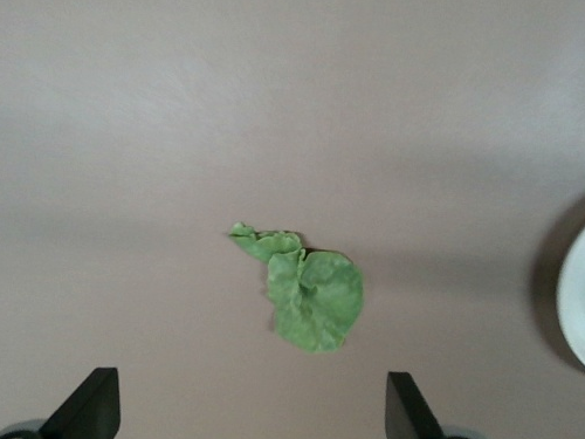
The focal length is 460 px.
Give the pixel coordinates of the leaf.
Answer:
[304, 289]

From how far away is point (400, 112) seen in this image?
0.402 metres

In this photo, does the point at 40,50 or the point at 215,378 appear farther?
the point at 215,378

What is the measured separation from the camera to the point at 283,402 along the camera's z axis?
460 mm

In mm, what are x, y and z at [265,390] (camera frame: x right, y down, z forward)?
(-28, 174, 458)

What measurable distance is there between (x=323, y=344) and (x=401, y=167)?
0.597 ft

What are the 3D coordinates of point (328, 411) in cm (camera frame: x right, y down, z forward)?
(3.6, 19.5, 45.9)

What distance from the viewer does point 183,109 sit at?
410mm

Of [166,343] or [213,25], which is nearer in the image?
[213,25]

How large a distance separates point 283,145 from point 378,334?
0.202 meters

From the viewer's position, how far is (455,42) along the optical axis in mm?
388

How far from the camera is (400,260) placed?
0.427 meters

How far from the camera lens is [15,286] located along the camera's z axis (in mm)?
451

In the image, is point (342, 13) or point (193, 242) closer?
point (342, 13)

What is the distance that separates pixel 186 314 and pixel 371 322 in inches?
7.16

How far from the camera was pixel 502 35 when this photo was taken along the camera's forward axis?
0.385 m

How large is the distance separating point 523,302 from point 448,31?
256 mm

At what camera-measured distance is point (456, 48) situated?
38.9cm
